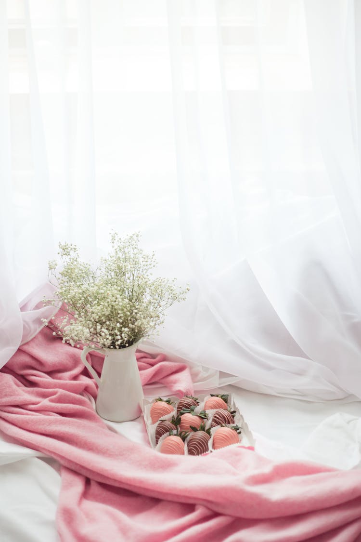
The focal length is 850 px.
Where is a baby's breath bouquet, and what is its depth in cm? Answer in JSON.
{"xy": [110, 295], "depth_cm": 195.9}
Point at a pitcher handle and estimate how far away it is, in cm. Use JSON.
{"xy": [88, 364], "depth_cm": 207.6}
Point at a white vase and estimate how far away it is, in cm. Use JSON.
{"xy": [117, 384], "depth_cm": 205.3}
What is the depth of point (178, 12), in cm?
216.1
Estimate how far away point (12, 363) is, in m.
2.155
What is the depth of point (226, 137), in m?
2.216
